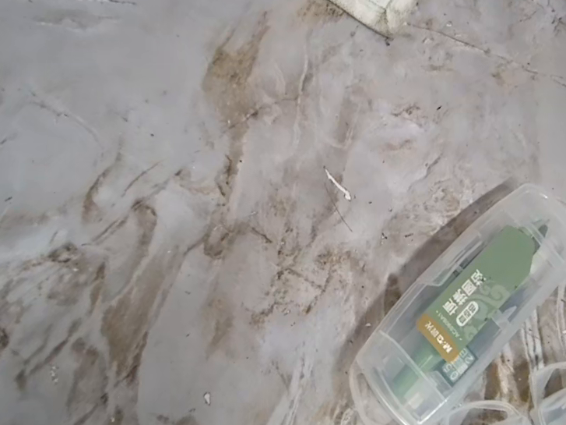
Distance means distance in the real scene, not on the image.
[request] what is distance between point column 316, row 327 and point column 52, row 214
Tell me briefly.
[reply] approx 119 millimeters
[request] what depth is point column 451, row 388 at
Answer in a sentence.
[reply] It's about 212 millimeters away.
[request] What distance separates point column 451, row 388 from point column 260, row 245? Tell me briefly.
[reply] About 101 millimeters apart.
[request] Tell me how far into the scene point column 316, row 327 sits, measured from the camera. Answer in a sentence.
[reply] Point column 316, row 327 sits about 226 millimeters away.
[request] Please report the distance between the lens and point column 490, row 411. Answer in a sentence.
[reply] The depth is 226 millimeters.
